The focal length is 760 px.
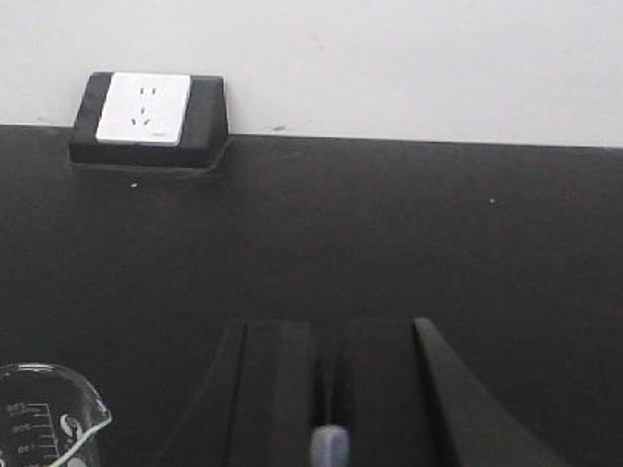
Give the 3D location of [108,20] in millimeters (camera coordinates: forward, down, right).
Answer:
(796, -225, -214)

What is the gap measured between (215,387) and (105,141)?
2.336ft

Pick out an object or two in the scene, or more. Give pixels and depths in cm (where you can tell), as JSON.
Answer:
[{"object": "socket", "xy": [144, 116], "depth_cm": 78.3}, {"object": "transparent chemical", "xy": [329, 450]}]

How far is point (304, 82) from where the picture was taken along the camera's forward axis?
805mm

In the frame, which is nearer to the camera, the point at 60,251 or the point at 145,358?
the point at 145,358

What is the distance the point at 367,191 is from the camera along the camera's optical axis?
722 millimetres

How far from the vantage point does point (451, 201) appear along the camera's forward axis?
0.703m

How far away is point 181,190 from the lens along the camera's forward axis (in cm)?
73.4

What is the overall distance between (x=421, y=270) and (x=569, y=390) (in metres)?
0.156

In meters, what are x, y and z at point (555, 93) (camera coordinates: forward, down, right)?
(0.773, -0.145, 0.253)

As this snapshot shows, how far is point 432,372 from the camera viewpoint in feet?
0.327

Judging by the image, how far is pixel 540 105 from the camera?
0.782 m

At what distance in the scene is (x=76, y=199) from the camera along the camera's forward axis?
723mm

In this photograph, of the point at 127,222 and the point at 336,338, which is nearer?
the point at 336,338

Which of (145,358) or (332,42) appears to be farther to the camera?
(332,42)

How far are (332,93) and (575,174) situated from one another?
0.865 feet

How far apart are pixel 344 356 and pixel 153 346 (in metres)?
0.452

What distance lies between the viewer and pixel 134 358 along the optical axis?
1.734 feet
